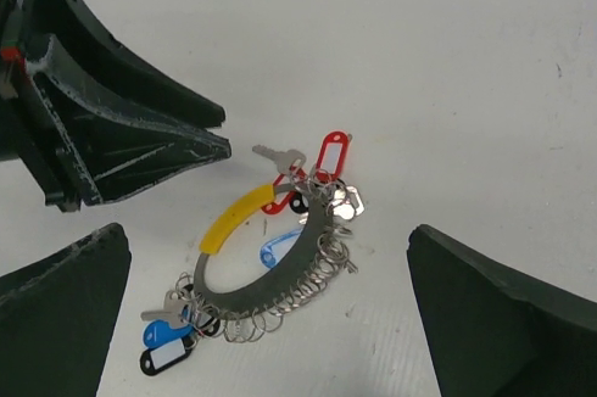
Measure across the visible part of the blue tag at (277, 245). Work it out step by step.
True span ≈ 3.4 cm
Edge pixels: (262, 263), (290, 231)
Span in pixels = √((290 − 262)² + (263 − 231)²) = 43 px
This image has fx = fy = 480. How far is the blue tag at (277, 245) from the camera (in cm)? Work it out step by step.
Distance from the camera = focal length × true span / span in pixels = 480 × 3.4 / 43 = 38.0 cm
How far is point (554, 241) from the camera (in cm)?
32.1
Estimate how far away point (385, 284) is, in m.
0.345
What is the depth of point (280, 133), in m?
0.427
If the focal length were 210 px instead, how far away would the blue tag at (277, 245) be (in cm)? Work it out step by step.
Distance from the camera = focal length × true span / span in pixels = 210 × 3.4 / 43 = 16.6 cm
